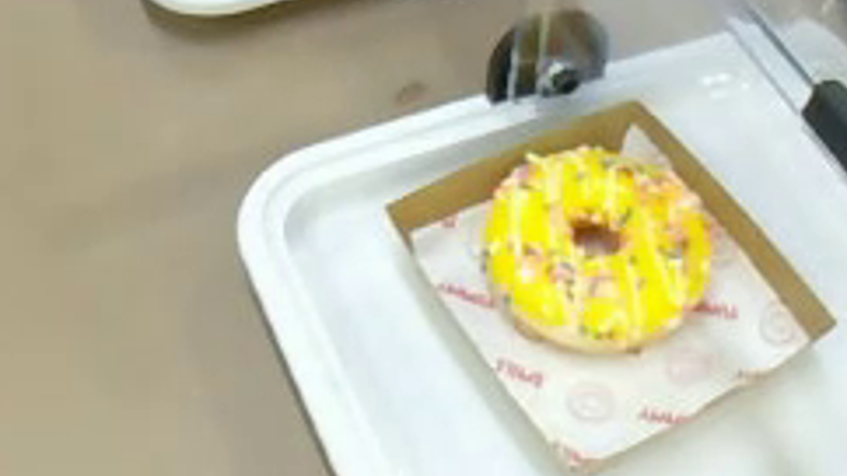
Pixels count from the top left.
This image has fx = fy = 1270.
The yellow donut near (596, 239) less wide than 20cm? yes
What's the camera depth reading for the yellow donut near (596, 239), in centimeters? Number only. 51.1
